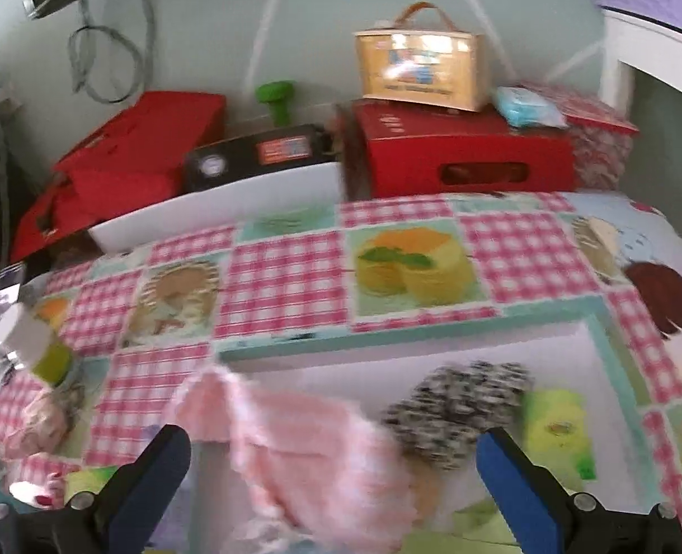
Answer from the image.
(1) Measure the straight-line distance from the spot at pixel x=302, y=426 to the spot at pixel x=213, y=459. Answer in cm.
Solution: 8.3cm
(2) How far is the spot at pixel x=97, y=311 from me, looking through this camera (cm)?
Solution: 34.5cm
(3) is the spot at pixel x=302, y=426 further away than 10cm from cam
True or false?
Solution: True
